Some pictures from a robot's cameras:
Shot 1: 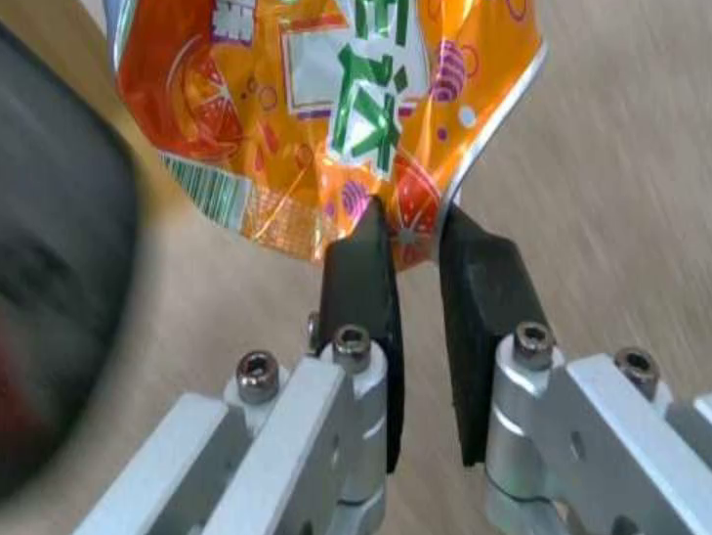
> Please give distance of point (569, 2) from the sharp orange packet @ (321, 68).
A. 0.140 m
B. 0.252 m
B
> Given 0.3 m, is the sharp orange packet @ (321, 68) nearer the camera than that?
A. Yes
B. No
A
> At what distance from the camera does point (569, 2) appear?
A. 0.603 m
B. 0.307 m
B
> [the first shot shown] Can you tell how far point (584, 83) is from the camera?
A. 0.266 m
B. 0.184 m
A
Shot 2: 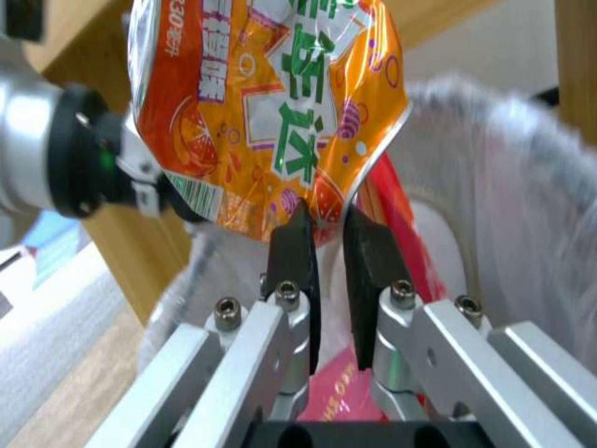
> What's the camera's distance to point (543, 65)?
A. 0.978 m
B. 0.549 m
A
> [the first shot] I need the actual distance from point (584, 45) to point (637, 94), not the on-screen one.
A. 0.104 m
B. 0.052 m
B
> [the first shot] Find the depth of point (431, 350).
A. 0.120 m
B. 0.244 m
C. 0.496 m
B
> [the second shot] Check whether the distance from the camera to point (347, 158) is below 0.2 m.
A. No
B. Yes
B
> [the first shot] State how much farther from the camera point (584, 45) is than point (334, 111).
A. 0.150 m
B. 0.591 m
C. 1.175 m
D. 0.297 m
A
